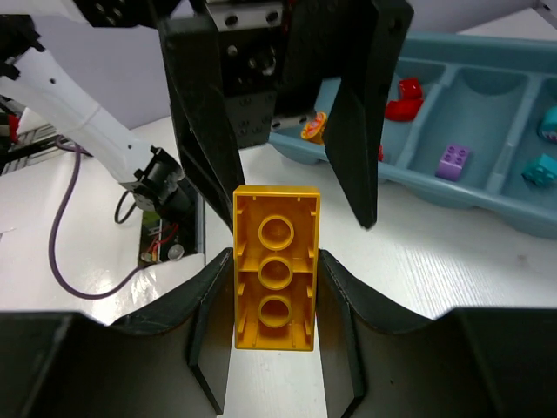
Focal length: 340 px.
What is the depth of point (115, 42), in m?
0.65
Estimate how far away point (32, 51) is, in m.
0.38
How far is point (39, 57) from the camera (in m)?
0.39
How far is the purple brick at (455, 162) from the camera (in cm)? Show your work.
Real size ~ 3.2 cm
Opposite edges: (442, 157), (463, 166)
Size in the image = sqrt((463 - 442)**2 + (166 - 157)**2) = 23 px
Distance = focal length * real size / size in the image = 340 * 3.2 / 23 = 47.3 cm
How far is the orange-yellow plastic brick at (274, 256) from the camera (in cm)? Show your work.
Real size ~ 6.4 cm
Opposite edges: (272, 348), (277, 186)
Size in the image = sqrt((277 - 272)**2 + (348 - 186)**2) = 162 px
Distance = focal length * real size / size in the image = 340 * 6.4 / 162 = 13.4 cm
